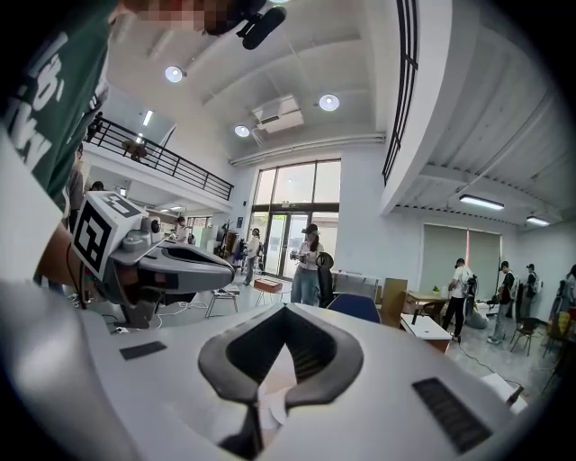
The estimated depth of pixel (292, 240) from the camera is 4.48 meters.
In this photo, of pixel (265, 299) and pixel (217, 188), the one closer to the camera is pixel (265, 299).
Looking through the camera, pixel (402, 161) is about 1.45 meters away.
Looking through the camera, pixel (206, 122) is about 3.87 meters away.
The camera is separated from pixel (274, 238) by 4.76 meters.
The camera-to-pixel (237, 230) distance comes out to 5.09 meters.
